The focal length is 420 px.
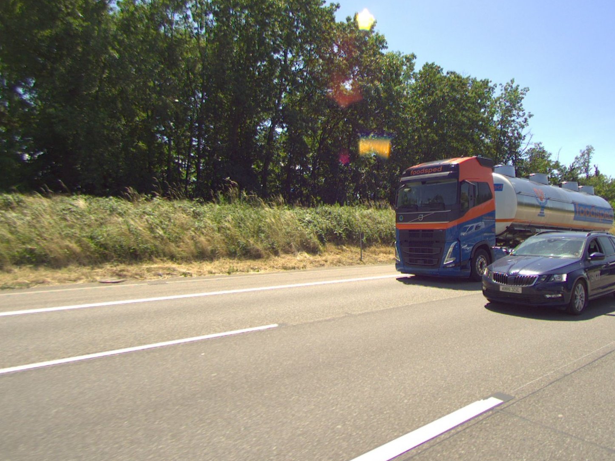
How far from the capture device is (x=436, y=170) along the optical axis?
12360 millimetres

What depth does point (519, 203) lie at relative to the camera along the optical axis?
45.3 ft

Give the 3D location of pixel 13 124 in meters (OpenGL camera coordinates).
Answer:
(-17.23, 6.06, -26.43)

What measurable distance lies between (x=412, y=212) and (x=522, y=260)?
5.31 metres

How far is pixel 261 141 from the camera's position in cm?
3781

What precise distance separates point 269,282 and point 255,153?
19144 mm

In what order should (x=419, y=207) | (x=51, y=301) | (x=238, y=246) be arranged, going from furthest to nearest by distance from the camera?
(x=238, y=246)
(x=419, y=207)
(x=51, y=301)

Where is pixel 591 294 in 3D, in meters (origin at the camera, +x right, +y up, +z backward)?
(5.33, -1.16, -7.52)

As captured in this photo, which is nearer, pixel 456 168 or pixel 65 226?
pixel 456 168

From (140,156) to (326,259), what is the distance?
15781 mm

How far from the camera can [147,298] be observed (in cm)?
937

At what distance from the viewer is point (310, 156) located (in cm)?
3254

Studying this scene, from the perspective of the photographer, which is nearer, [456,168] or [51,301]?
[51,301]

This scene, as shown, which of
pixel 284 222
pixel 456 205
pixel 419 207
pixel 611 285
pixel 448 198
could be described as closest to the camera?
pixel 611 285

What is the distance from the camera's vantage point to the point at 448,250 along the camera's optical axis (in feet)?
39.1

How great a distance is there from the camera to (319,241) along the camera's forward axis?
60.5 feet

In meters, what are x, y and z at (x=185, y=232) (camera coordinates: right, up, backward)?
(-4.36, -0.07, -15.62)

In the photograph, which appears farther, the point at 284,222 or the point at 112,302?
the point at 284,222

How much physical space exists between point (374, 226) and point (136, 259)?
11728mm

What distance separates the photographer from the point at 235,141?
31890 millimetres

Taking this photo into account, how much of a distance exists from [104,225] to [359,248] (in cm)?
1054

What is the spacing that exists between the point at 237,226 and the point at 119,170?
316 inches

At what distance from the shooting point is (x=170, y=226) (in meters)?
15.4
